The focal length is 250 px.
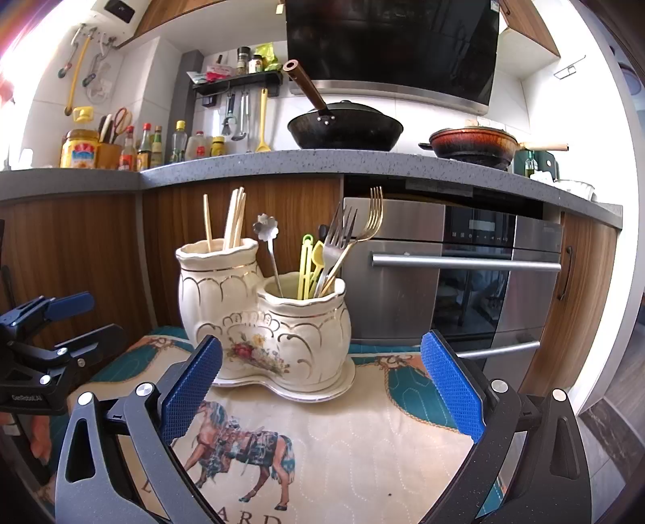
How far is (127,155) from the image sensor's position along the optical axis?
606 mm

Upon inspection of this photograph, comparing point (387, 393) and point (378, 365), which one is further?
point (378, 365)

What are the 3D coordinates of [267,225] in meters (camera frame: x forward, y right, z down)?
(0.256, -0.059, -0.044)

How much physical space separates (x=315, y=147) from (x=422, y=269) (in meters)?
0.457

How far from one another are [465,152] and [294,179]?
1.782 feet

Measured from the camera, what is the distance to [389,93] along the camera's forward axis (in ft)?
2.735

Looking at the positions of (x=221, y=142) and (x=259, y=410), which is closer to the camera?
(x=259, y=410)

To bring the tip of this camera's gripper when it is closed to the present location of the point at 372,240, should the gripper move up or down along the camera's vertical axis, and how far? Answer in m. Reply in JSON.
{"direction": "up", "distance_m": 0.086}

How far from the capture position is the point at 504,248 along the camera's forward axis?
442mm

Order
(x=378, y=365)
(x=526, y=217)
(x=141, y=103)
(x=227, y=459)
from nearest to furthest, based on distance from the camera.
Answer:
(x=227, y=459) < (x=378, y=365) < (x=526, y=217) < (x=141, y=103)

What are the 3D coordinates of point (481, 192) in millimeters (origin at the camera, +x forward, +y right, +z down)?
(517, 402, -188)

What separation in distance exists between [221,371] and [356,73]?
42.53 inches

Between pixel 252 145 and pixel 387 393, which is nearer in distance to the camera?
pixel 387 393

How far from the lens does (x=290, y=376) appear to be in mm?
204

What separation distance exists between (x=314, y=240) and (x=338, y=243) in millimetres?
222

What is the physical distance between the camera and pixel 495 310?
47.6 cm

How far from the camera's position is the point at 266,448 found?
0.165m

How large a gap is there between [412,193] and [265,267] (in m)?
0.374

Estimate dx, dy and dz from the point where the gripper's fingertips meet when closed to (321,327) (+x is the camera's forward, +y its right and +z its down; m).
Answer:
(0.069, -0.002, 0.013)

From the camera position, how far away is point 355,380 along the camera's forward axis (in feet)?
0.847

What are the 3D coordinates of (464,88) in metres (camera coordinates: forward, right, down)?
(0.737, 0.616, -0.775)

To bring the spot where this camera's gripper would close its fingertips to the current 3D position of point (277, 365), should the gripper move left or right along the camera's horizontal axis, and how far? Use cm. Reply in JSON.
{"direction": "left", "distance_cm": 4.1}

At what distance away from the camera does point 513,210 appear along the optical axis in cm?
47.3

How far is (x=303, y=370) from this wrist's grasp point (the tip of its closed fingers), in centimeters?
8.9

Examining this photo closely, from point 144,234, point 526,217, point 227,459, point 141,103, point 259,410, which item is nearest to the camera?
point 227,459

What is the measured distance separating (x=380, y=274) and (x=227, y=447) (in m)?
0.394

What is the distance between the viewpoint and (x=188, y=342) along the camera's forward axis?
308mm
